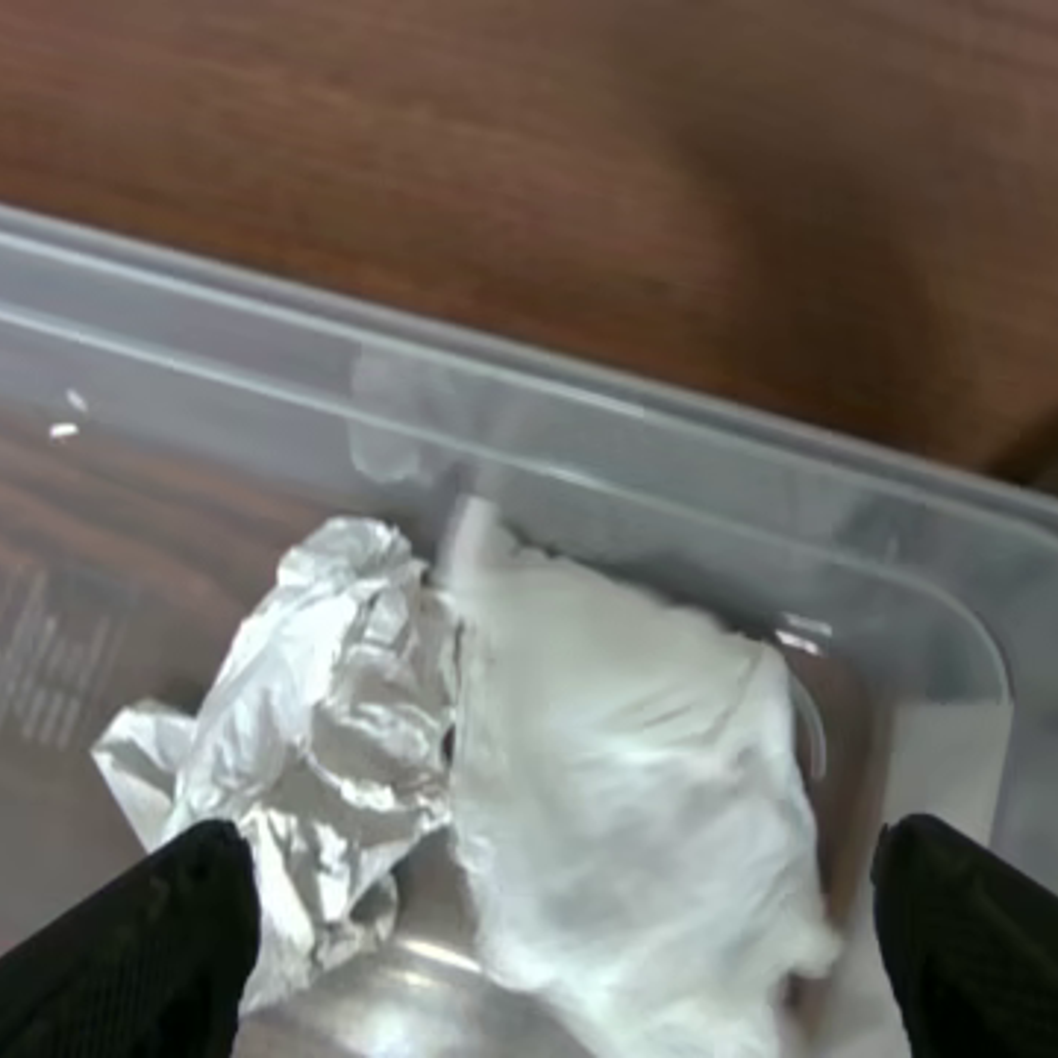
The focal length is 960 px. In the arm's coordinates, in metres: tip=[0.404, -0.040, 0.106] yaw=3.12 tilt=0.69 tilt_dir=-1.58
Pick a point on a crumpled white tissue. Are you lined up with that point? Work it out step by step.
Crumpled white tissue: pixel (609, 768)
Where the gripper would land if lowered straight down: (553, 819)
Gap right in the image ≈ 0.011 m
Gap up in the image ≈ 0.009 m
Image right, in the arm's axes = (cos(yaw), sin(yaw)) = (cos(3.12), sin(3.12)) = (-1.000, 0.022)
Image up, in the arm's axes = (-sin(yaw), cos(yaw)) = (-0.022, -1.000)
Move = gap right × image right + gap up × image up = 0.011 × (-1.000, 0.022) + 0.009 × (-0.022, -1.000) = (-0.011, -0.009) m
Target = tip + move = (0.404, -0.040) + (-0.011, -0.009) = (0.393, -0.049) m
Length of the move = √((-0.011)² + (-0.009)²) = 0.014 m
Lined up (within 0.02 m)? 0.014 < 0.02, so yes
